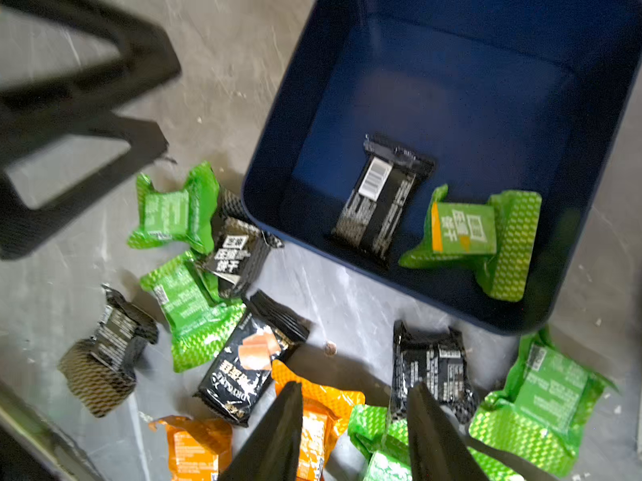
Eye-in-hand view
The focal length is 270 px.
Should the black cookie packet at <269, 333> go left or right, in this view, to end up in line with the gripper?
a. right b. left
a. right
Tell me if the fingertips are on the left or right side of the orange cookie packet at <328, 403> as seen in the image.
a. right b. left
a. right
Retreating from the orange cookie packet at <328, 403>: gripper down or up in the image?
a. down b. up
b. up
